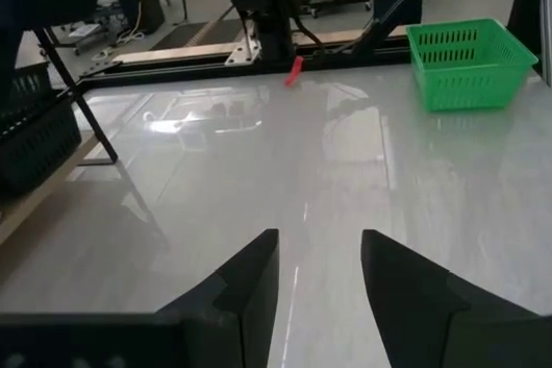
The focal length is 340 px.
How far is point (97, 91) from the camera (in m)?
0.613
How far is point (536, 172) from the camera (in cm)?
30.0
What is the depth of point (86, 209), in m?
0.357
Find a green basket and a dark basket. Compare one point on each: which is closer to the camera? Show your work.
Green basket: at (465, 87), depth ≈ 36.0 cm
Dark basket: at (18, 160), depth ≈ 30.4 cm
Comparison: 30.4 < 36.0
Answer: dark basket
